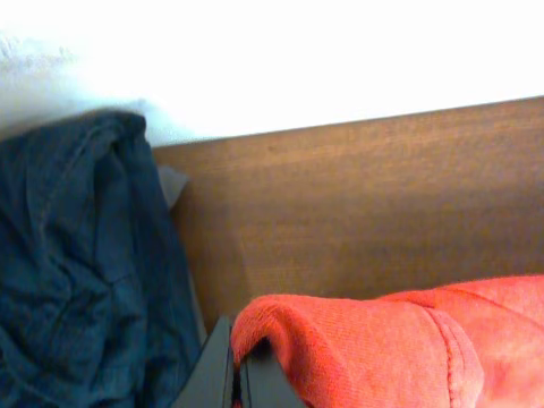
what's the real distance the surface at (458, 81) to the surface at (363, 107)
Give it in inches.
2.6 in
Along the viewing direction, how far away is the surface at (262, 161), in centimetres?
30.7 cm
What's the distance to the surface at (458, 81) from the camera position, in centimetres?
27.4 cm
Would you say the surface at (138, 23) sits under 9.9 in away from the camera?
Yes
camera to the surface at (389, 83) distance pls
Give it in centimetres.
26.8 cm
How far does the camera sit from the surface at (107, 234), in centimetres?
21.9 cm
